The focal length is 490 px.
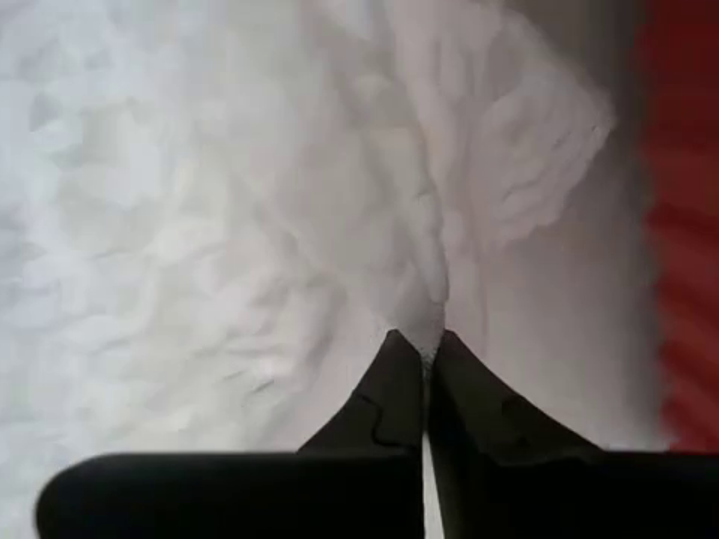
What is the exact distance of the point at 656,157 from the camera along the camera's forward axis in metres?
0.19

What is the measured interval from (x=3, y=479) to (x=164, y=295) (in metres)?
0.09

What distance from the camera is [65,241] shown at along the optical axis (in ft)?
0.49

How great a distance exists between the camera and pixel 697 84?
0.515 ft

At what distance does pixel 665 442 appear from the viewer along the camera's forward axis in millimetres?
255

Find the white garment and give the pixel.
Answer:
[418, 300]

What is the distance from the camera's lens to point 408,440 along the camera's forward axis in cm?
6.0

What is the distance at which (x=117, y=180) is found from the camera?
0.481 ft

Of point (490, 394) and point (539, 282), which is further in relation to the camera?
point (539, 282)

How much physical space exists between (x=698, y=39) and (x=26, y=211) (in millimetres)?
215

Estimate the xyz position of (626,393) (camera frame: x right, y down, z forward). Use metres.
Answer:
(0.136, 0.063, 0.240)

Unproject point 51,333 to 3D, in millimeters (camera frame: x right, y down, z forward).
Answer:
(-98, 20, 156)

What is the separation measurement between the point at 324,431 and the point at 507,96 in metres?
0.14

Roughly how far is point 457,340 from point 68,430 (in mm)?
146

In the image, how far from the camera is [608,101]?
0.592 ft

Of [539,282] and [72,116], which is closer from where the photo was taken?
[72,116]

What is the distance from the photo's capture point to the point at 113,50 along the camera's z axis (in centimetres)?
13.5

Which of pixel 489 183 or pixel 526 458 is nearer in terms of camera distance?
pixel 526 458
